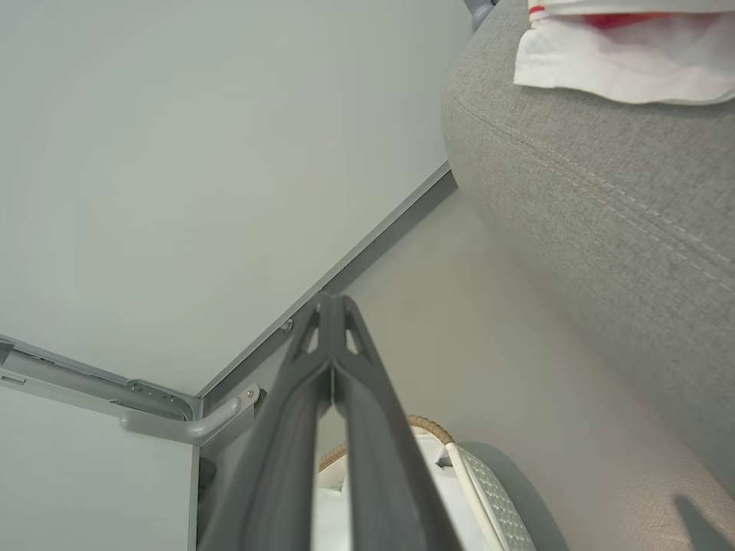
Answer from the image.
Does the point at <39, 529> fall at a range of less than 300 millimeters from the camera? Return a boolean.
False

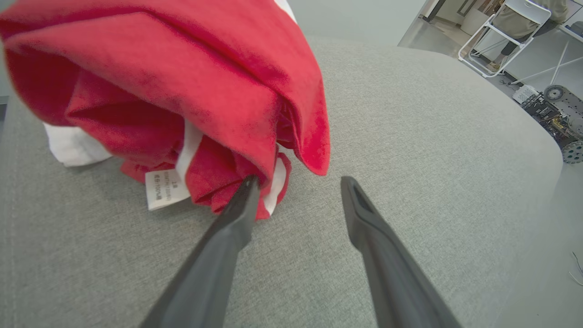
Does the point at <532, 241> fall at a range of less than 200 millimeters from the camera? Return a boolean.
False

